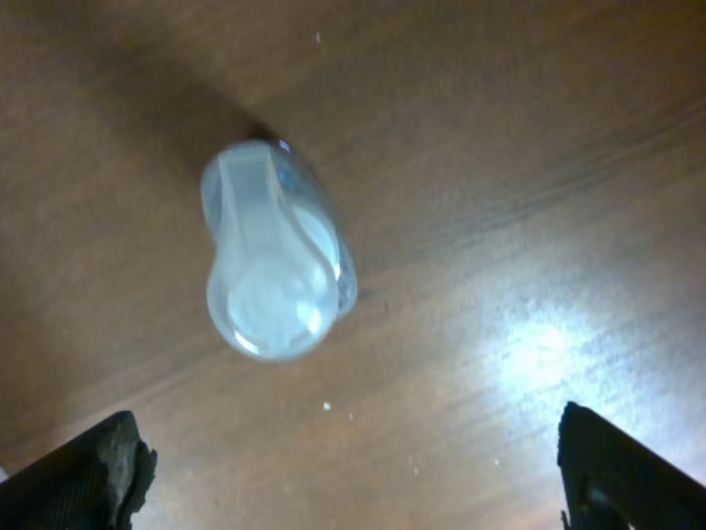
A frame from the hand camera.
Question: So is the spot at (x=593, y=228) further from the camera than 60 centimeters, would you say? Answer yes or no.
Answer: no

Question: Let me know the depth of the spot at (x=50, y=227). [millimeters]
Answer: 274 millimeters

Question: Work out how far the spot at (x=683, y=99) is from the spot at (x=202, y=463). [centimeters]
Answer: 38.8 centimeters

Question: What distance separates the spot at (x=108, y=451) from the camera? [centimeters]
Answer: 8.1 centimeters

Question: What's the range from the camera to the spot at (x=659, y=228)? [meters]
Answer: 0.316 meters

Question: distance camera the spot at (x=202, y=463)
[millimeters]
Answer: 330 millimeters

